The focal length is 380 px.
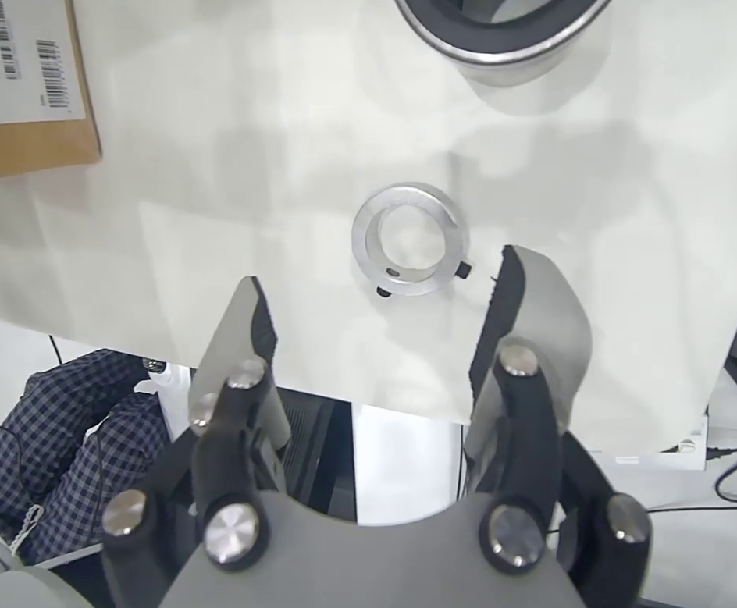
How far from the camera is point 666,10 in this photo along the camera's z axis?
10.1 centimetres

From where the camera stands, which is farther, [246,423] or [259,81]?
[259,81]

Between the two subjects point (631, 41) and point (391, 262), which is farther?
point (391, 262)

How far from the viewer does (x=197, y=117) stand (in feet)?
0.606

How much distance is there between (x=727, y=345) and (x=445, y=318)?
0.121 metres

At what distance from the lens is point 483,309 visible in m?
0.174

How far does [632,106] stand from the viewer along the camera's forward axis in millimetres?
118

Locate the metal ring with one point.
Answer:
(411, 239)

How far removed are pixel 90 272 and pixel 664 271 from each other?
348 mm

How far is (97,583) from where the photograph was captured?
0.439 m

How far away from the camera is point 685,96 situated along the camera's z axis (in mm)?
110

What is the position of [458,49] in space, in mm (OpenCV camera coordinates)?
(19, -56, 75)

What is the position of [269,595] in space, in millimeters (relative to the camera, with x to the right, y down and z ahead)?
(-14, 41, 54)

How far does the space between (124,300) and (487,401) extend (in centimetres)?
27.5

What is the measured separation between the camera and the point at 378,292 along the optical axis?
0.188 metres

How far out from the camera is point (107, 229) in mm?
247

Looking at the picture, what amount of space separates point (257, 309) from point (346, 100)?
10.1 centimetres

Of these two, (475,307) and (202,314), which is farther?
(202,314)
